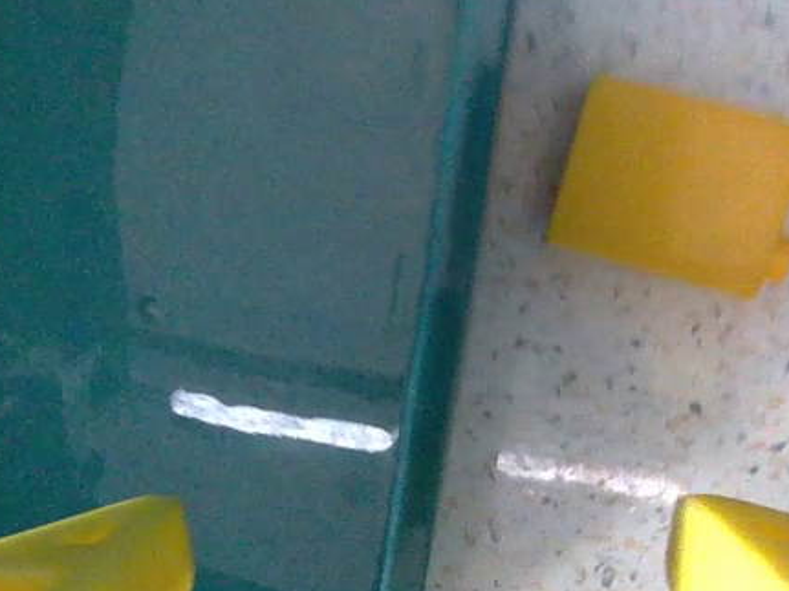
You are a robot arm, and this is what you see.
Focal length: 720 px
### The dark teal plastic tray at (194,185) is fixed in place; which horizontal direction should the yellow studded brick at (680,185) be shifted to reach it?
left

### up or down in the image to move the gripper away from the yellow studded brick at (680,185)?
down

